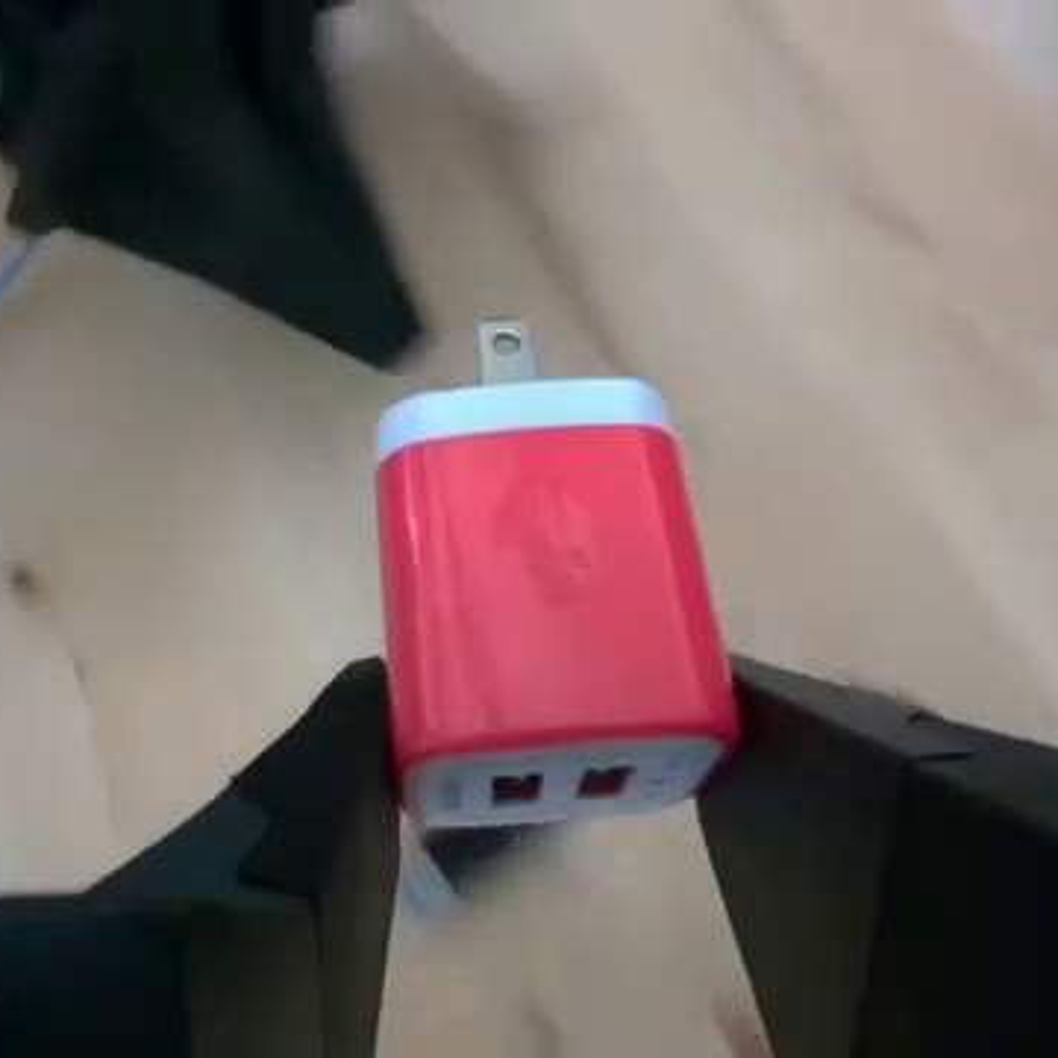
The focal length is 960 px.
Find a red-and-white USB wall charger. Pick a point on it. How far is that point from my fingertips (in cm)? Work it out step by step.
Where the fingertips would meet: pixel (522, 697), depth ≈ 10.9 cm
Red-and-white USB wall charger: pixel (565, 715), depth ≈ 8.2 cm
Ahead = object depth − fingertip depth = 8.2 − 10.9 = -2.7 cm
Right of the fingertips ≈ 0.1 cm
Down from the fingertips ≈ -0.3 cm
Total distance = √(ahead² + right² + down²) = √((-2.7)² + 0.1² + (-0.3)²) = 2.7 cm
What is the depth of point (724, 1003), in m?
0.166
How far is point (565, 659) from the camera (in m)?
0.084
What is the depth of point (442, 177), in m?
0.236
